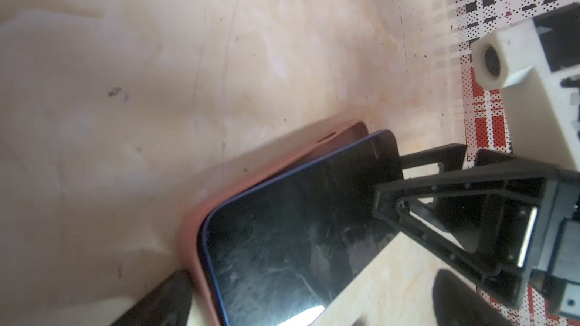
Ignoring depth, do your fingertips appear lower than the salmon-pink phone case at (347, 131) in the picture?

yes

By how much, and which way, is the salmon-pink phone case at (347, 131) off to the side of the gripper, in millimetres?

right: 28 mm

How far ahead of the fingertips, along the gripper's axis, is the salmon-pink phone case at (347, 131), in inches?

4.1 in

